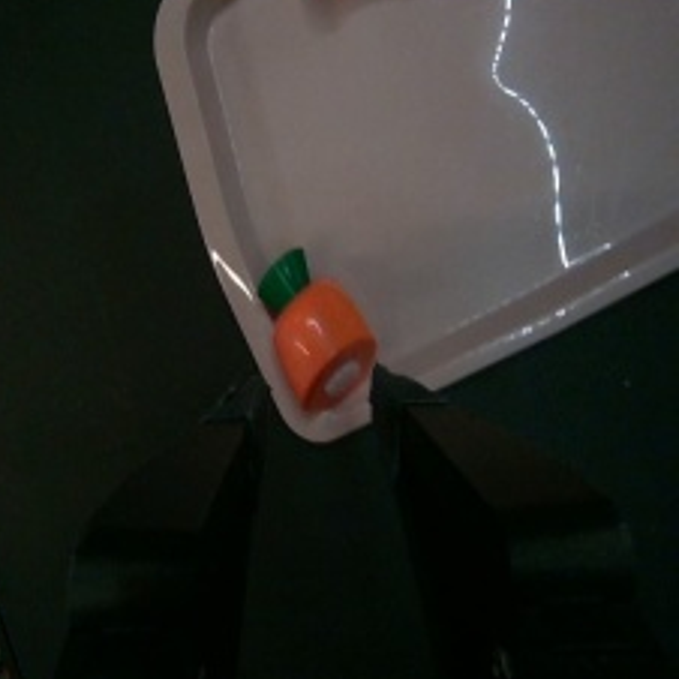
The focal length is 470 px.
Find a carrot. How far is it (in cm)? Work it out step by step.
Pixel: (328, 347)
Endpoints: (275, 347), (356, 307)
Size in the image = sqrt((356 - 275)^2 + (347 - 307)^2) = 90 px
Real size: about 3.4 cm
Depth = focal length * real size / size in the image = 470 * 3.4 / 90 = 17.8 cm
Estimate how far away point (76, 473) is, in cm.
23.5
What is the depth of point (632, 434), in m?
0.199
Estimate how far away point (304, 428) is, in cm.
20.2
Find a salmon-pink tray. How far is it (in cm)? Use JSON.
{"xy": [419, 166], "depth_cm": 19.6}
